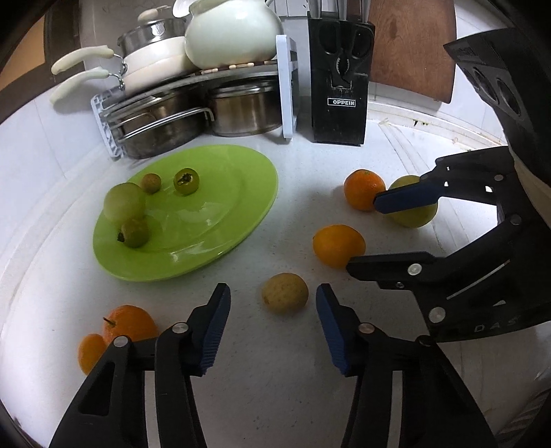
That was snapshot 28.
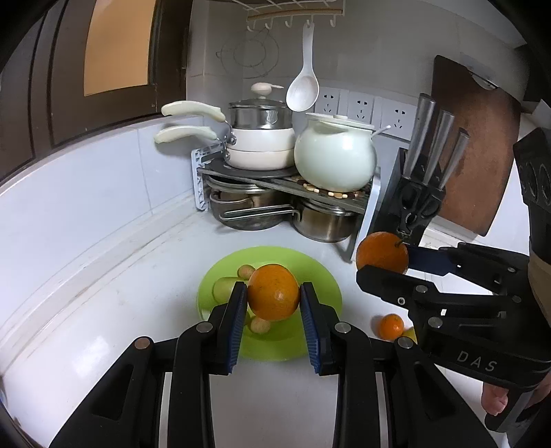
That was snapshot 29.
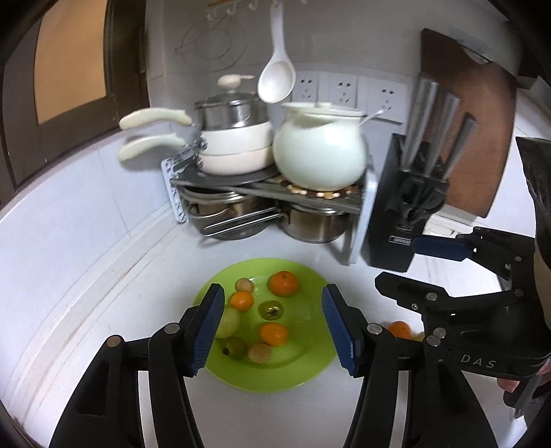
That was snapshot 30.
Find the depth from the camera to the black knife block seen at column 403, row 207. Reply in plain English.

Looks like 277 mm.

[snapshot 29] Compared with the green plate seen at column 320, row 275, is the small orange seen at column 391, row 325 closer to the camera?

yes

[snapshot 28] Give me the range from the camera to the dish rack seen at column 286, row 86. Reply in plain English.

Around 226 mm.

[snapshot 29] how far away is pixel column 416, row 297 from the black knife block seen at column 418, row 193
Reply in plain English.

I'd say 256 mm.

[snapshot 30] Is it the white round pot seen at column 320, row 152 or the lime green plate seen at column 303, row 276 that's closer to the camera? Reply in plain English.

The white round pot, it seems.

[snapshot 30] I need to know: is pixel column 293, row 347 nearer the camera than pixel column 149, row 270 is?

yes

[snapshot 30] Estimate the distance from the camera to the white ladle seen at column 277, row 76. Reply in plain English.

That's 300 mm.

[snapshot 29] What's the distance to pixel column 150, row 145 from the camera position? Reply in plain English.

Depth: 353 mm.

